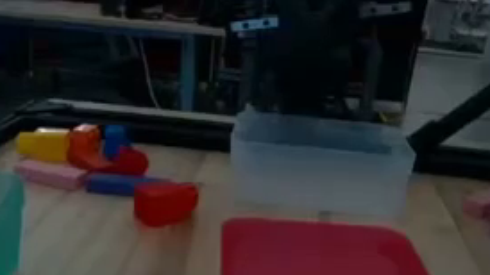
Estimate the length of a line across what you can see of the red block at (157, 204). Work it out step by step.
True span ~ 5.7 cm
Endpoints: (135, 204), (195, 204)
Span in the image = 195 - 135 = 60 px
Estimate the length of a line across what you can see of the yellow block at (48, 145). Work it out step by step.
True span ~ 5.6 cm
Endpoints: (16, 145), (67, 145)
Span in the image = 67 - 16 = 51 px
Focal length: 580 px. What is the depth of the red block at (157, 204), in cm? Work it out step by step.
Depth = focal length * true span / span in the image = 580 * 5.7 / 60 = 55.1 cm
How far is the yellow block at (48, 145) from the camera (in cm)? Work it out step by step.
Depth = focal length * true span / span in the image = 580 * 5.6 / 51 = 63.7 cm
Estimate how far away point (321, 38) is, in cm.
53.4
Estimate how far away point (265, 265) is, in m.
0.405
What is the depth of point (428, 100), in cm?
435.2
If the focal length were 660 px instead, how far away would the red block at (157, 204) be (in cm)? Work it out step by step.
Depth = focal length * true span / span in the image = 660 * 5.7 / 60 = 62.7 cm
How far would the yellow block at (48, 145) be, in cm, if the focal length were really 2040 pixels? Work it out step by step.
Depth = focal length * true span / span in the image = 2040 * 5.6 / 51 = 224.0 cm
